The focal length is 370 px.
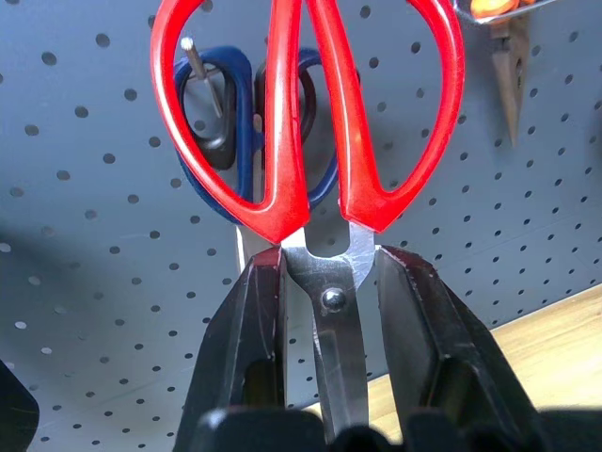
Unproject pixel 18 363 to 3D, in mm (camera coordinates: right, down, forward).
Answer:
(-183, 88, 237)

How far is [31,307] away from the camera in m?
0.219

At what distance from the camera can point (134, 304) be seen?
9.20 inches

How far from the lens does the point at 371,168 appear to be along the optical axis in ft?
0.329

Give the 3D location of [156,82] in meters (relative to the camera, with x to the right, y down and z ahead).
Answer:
(-0.039, -0.039, 0.099)

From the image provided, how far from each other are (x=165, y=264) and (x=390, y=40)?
178mm

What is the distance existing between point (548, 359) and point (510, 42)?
24.5 centimetres

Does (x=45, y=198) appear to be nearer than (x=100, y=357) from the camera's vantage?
Yes

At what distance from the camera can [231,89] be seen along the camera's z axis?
0.531 feet

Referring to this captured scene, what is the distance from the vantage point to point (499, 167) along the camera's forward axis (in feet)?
0.810

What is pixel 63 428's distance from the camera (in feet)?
0.915

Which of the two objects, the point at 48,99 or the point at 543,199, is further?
the point at 543,199

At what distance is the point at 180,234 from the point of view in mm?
216

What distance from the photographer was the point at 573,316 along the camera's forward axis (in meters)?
0.321

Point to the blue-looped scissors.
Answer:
(222,121)

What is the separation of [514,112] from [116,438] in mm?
376

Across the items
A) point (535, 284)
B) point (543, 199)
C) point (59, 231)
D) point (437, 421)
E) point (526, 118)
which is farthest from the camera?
point (535, 284)

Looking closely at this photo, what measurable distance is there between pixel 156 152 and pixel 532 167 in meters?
0.242
